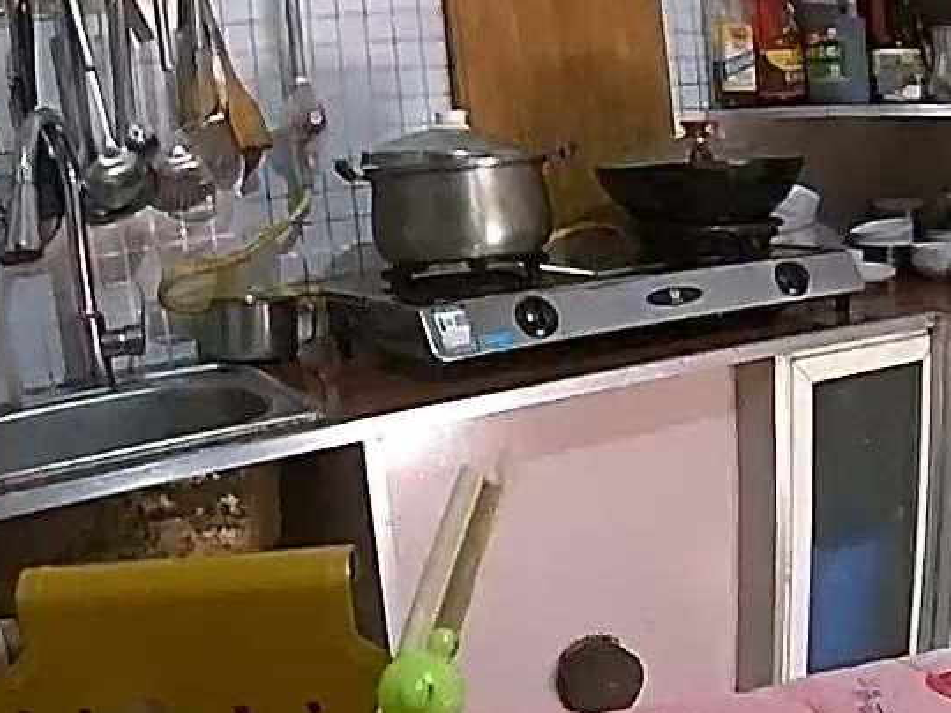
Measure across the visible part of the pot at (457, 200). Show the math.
Physical size ≈ 23.5 cm
Opposite edges: (370, 203), (548, 200)
Size in pixels = √((548 - 370)² + (203 - 200)²) = 178 px
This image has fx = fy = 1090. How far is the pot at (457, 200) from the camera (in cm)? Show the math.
Distance = focal length · physical size / size in pixels = 1090 · 23.5 / 178 = 143.9 cm
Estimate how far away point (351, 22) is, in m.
1.62
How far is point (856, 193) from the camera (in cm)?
206.6
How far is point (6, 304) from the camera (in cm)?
147.4
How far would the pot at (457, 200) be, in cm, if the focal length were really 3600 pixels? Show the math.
Distance = focal length · physical size / size in pixels = 3600 · 23.5 / 178 = 475.3 cm
